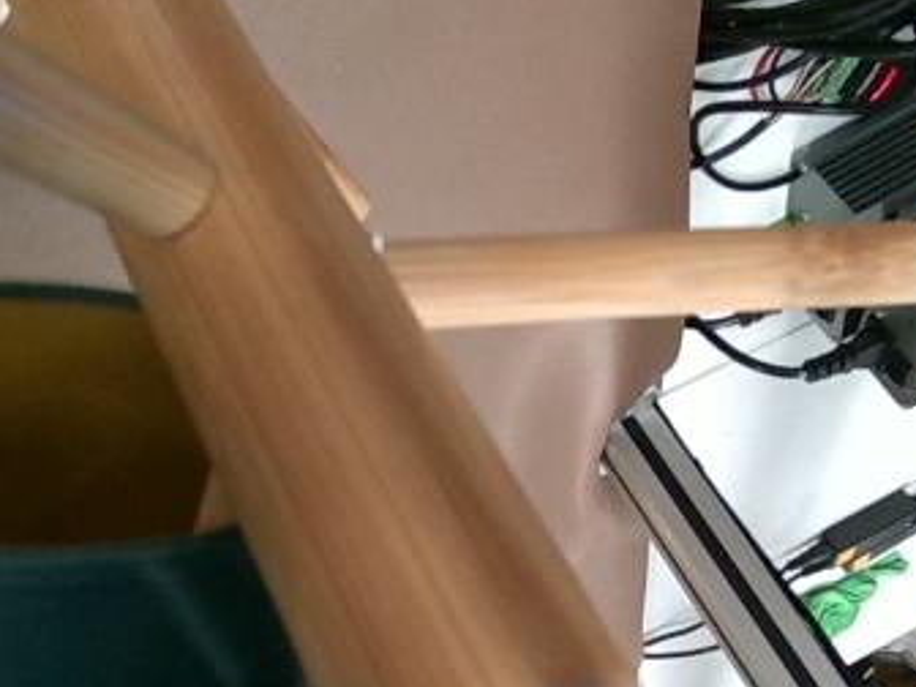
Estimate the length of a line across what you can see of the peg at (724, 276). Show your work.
Actual size ~ 1.2 cm
Edge pixels: (722, 229), (726, 314)
Size in the image = sqrt((726 - 722)**2 + (314 - 229)**2) = 85 px
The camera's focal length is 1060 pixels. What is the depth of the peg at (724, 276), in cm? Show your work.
Depth = focal length * actual size / size in the image = 1060 * 1.2 / 85 = 15.0 cm
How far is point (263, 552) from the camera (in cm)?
9.2
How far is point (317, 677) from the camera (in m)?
0.09
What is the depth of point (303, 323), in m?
0.10
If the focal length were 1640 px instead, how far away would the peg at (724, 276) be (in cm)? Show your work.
Depth = focal length * actual size / size in the image = 1640 * 1.2 / 85 = 23.2 cm
